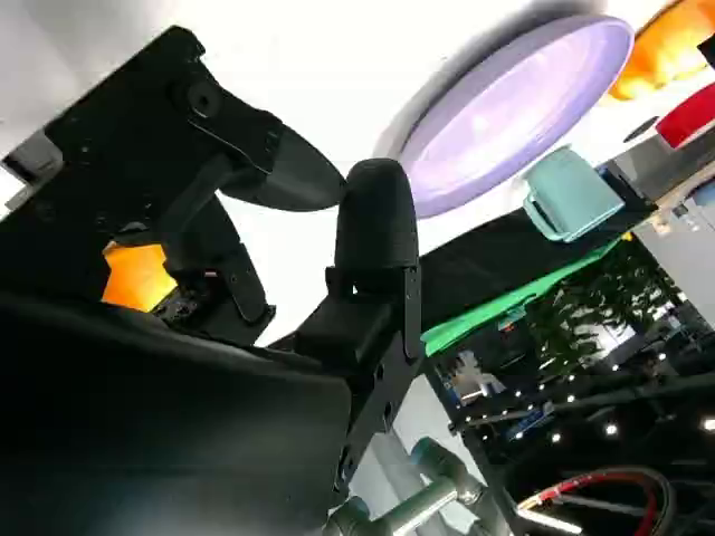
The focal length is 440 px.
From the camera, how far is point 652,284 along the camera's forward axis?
11.857 ft

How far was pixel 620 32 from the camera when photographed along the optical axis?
0.908 ft

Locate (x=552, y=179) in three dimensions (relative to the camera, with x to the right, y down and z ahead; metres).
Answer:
(0.230, -0.110, 0.516)

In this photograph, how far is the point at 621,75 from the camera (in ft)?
1.158

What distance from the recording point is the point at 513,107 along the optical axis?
0.335 meters

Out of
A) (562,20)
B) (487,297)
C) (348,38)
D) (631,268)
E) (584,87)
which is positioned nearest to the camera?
(348,38)

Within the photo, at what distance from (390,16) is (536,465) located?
485.3 cm

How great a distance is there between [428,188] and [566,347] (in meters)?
3.953

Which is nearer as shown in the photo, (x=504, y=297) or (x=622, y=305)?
(x=504, y=297)

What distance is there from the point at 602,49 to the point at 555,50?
4.6 centimetres

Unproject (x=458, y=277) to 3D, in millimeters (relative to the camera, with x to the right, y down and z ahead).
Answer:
(222, 12, 970)

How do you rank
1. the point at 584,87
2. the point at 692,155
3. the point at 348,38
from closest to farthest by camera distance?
the point at 348,38
the point at 584,87
the point at 692,155

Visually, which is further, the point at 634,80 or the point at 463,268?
the point at 463,268

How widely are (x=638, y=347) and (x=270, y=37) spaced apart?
14.953ft

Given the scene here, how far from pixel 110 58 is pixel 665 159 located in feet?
7.183

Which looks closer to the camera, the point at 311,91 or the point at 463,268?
the point at 311,91

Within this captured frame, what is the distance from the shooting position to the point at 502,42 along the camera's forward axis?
0.251 metres

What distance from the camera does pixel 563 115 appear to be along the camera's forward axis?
0.365m

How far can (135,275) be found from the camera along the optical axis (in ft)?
0.780

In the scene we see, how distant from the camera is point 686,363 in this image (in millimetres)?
3674

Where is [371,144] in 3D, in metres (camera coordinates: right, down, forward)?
(0.009, -0.080, 0.275)

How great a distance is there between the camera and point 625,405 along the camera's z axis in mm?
3895

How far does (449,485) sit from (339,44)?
134.5cm
